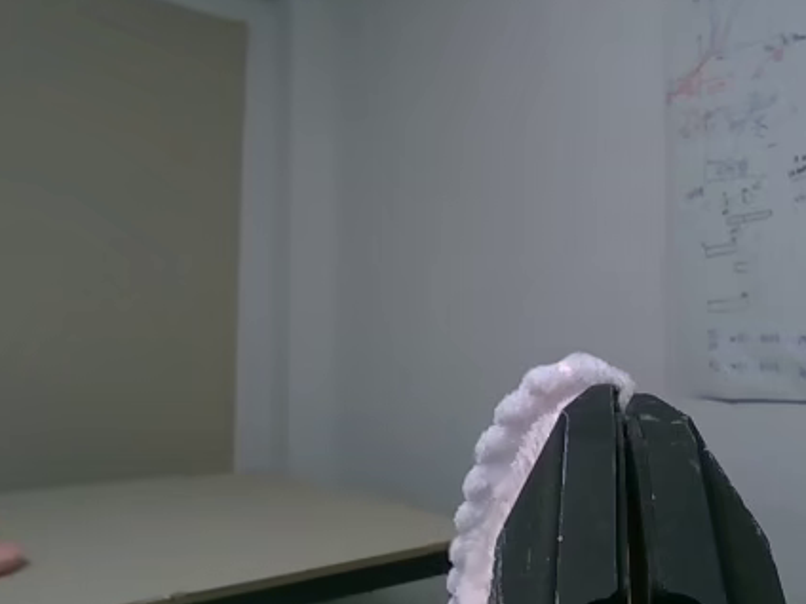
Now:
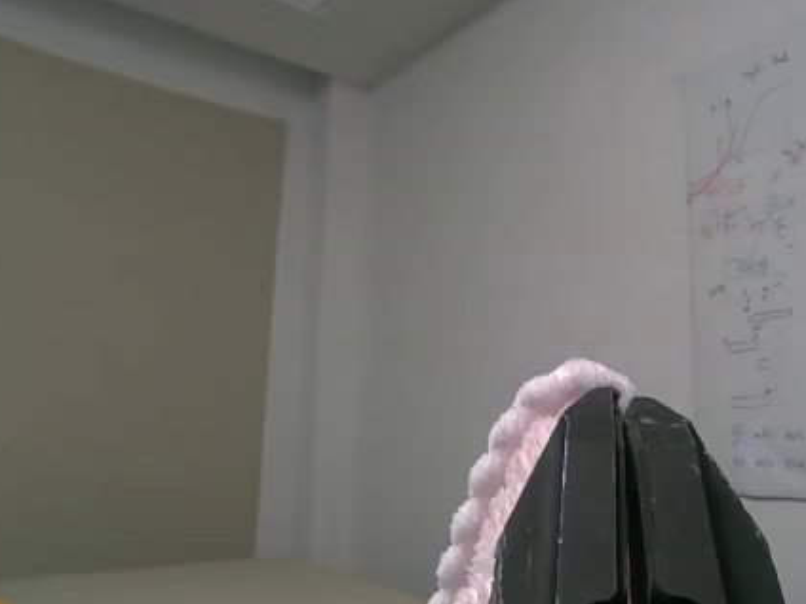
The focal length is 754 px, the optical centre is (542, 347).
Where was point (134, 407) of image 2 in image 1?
[100, 321]
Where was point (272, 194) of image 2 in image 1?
[234, 100]
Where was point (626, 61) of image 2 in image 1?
out of view
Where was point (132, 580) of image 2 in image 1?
[108, 492]
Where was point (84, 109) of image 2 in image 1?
[26, 3]
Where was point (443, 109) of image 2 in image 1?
[412, 7]
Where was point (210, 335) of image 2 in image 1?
[175, 247]
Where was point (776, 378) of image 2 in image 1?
[753, 281]
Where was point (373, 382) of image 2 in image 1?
[346, 295]
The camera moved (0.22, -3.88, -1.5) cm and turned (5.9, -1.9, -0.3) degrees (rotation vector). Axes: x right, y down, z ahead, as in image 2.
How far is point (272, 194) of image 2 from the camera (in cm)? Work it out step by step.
Same point in image 1: (234, 100)
Lens distortion: small
Without the rotation = (234, 100) rotated by (-5.9, 1.9, 0.3) degrees = (272, 185)
Parallax in y = 185 - 194 = -9 px, too small to triangulate
Estimated depth ~ 264.5 cm
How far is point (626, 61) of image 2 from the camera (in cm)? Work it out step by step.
Same point in image 1: out of view, so can't triangulate
Estimated depth ~ 186.0 cm
